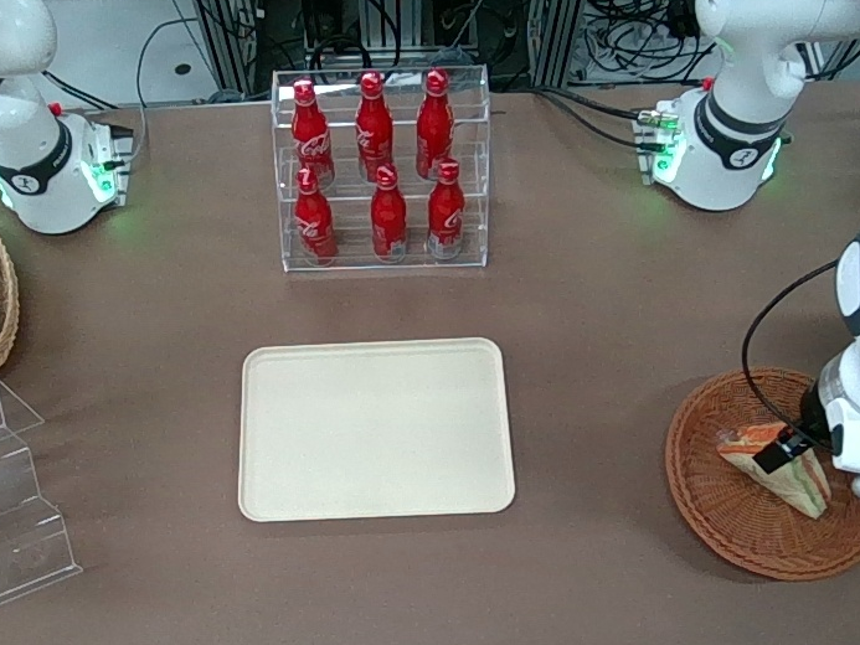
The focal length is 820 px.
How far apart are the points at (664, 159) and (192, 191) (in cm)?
74.7
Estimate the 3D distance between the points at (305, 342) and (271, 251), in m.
0.175
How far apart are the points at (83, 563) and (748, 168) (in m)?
1.099
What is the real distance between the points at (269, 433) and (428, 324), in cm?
28.5
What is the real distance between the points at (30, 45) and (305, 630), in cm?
79.1
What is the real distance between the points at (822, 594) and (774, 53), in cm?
67.5
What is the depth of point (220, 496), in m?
1.123
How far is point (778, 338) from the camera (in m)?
1.170
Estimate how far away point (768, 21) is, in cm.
94.3
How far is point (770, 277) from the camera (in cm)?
121.2
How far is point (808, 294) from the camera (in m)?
1.200
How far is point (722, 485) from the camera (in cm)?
107.0
